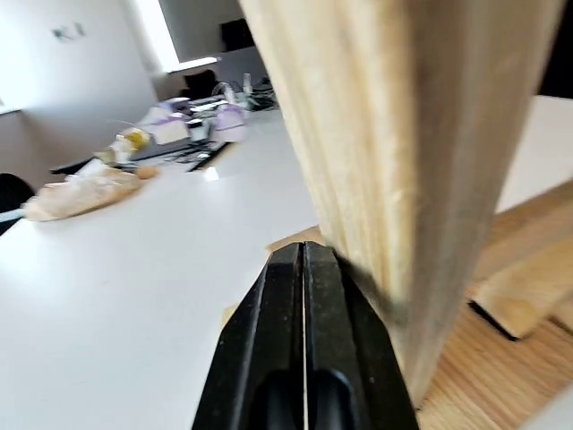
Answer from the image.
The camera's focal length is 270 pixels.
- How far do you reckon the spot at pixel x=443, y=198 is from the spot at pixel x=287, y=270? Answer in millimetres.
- 43 millimetres
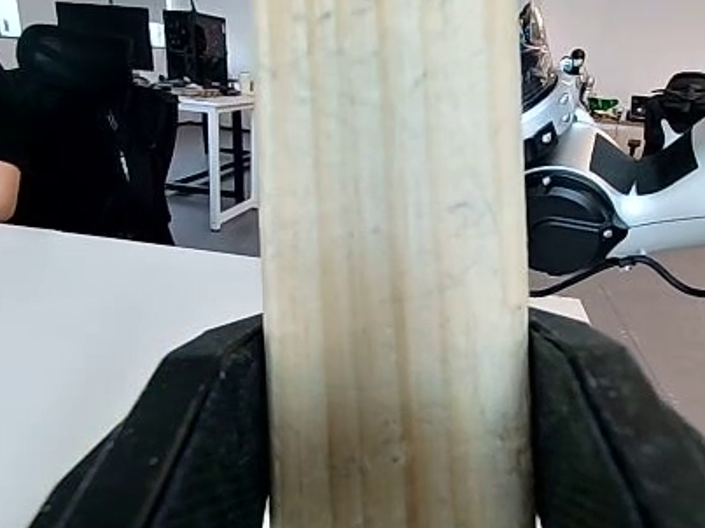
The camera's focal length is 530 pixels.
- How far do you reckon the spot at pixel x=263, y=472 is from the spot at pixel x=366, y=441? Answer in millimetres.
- 16 millimetres
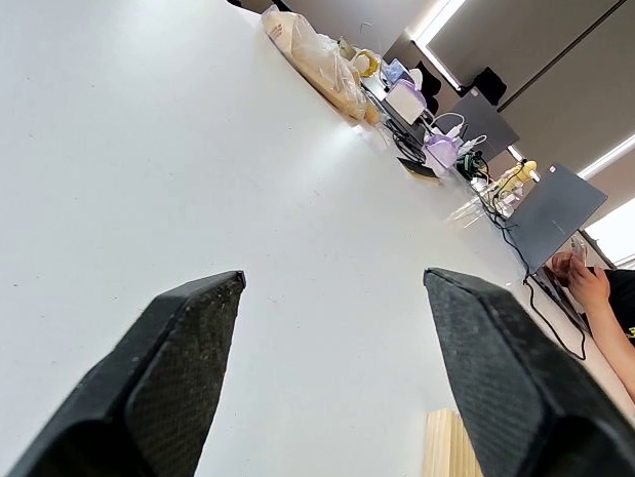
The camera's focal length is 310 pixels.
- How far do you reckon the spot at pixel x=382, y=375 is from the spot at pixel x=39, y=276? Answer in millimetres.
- 170 millimetres
